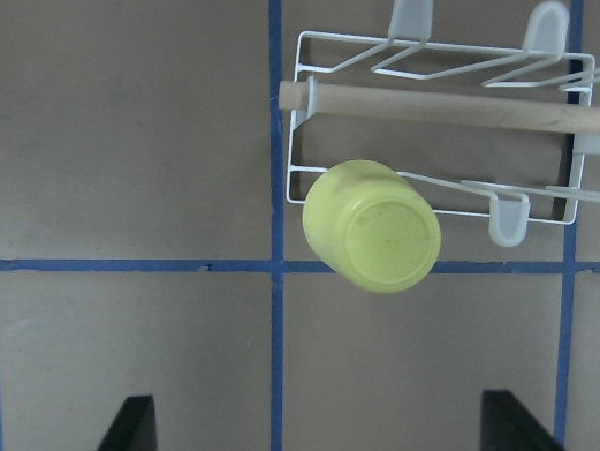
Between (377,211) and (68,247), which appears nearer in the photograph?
(377,211)

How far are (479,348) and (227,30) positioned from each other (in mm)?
331

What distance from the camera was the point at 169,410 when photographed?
0.452 m

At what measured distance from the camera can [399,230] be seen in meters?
0.277

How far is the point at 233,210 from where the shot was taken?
433mm

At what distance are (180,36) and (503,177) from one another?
28.2cm

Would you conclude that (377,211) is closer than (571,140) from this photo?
Yes

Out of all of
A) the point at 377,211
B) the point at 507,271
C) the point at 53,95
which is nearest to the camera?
the point at 377,211

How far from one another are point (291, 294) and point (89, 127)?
0.212 metres

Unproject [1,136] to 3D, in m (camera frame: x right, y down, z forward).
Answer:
(-0.240, -0.071, 0.418)

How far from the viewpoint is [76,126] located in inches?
16.52

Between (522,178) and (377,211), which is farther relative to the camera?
(522,178)

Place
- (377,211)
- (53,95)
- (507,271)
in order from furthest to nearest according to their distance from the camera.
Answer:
(507,271) > (53,95) > (377,211)

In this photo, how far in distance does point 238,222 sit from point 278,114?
92mm

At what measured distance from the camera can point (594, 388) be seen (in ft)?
1.523

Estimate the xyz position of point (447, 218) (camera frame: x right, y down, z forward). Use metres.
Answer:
(0.119, -0.006, 0.441)

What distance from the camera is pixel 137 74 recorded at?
41.7 centimetres

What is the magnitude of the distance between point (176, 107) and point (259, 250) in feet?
0.436

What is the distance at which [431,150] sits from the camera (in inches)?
17.08

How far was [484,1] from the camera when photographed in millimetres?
422

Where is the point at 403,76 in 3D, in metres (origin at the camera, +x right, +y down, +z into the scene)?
(0.082, -0.117, 0.424)

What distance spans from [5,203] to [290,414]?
0.293 m

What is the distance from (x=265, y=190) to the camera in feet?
1.419
